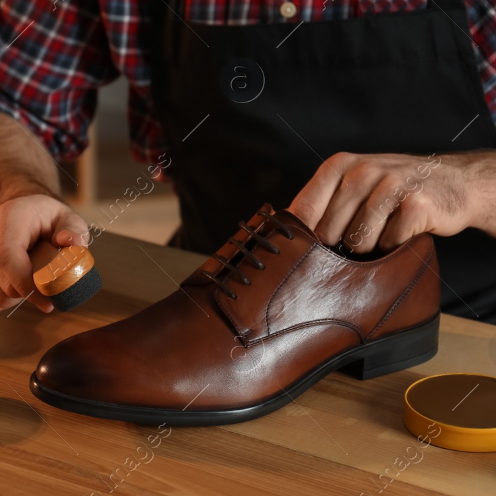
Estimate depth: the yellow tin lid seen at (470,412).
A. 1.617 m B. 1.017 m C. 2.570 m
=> B.
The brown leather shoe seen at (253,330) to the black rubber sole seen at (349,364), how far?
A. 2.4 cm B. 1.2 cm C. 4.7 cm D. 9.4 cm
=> D.
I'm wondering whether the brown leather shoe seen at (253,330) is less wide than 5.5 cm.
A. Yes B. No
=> B.
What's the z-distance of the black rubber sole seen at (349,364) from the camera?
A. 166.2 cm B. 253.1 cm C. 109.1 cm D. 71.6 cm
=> C.
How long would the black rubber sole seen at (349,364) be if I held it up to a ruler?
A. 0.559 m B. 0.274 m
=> B.
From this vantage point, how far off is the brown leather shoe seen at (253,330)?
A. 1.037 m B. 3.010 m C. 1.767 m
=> A.
